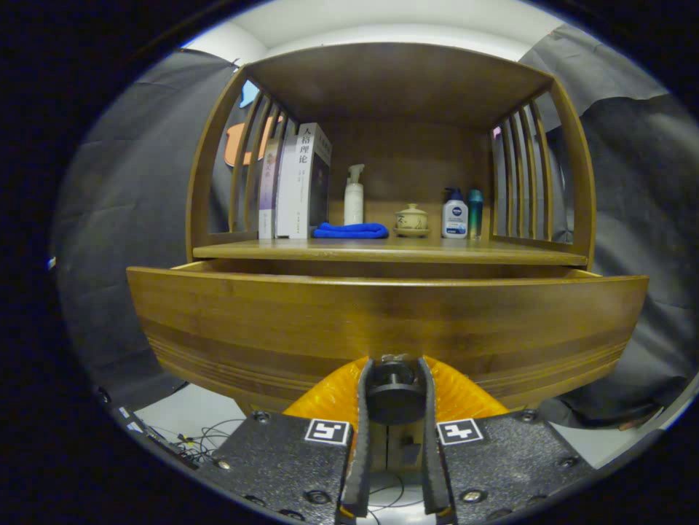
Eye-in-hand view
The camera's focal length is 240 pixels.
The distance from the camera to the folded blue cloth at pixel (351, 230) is 43.6 cm.
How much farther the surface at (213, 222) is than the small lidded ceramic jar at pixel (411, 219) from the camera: 52.3 cm.
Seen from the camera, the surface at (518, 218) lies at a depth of 37.9 cm.
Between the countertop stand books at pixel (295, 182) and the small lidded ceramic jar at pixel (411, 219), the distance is 25.5 cm.
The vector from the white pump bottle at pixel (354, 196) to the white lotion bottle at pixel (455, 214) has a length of 24.2 cm.
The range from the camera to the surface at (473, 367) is 13.0 cm.
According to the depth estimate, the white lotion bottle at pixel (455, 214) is 50.1 cm from the camera.
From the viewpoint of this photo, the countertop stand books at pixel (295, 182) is 41.5 cm away.
